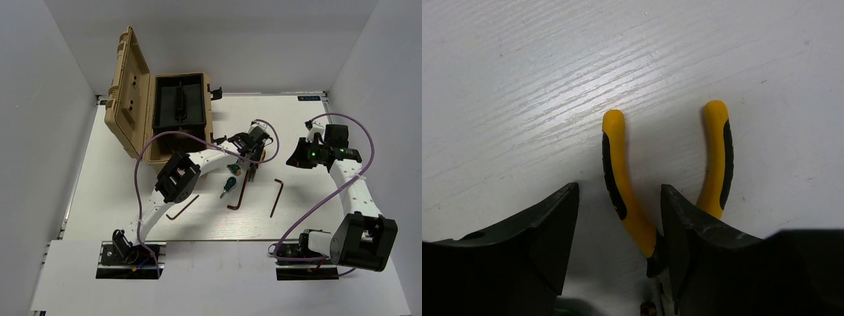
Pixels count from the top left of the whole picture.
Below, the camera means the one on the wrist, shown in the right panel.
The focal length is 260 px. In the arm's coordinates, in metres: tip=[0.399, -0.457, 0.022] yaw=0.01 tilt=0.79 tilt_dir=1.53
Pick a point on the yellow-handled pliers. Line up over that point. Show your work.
Yellow-handled pliers: at (620, 177)
Going straight down, the gripper lands at: (618, 189)
Error right in the image ≈ 0.000 m
Error up in the image ≈ 0.009 m
Image right, in the arm's axes = (cos(yaw), sin(yaw)) = (cos(0.01), sin(0.01)) = (1.000, 0.010)
Image up, in the arm's axes = (-sin(yaw), cos(yaw)) = (-0.010, 1.000)
Move = error right × image right + error up × image up = 0.000 × (1.000, 0.010) + 0.009 × (-0.010, 1.000) = (0.000, 0.009) m
Goal = tip + move = (0.399, -0.457) + (0.000, 0.009) = (0.399, -0.448) m
Length of the move = √(0.000² + 0.009²) = 0.009 m
Lined up to begin with (within 0.02 m)? 0.009 < 0.02, so yes
